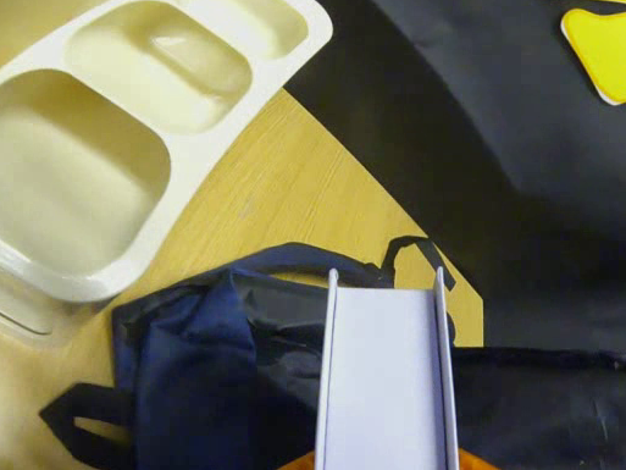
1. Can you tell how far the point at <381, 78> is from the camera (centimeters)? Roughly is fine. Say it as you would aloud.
Forty-three centimetres.
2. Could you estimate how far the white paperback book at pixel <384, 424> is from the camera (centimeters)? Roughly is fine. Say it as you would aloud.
Ten centimetres.
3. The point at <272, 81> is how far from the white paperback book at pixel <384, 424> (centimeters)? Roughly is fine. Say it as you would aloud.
Nineteen centimetres.
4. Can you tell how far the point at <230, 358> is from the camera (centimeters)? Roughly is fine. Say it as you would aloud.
Twenty-six centimetres.
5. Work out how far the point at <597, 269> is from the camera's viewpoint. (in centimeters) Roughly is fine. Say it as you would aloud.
Fifty centimetres.
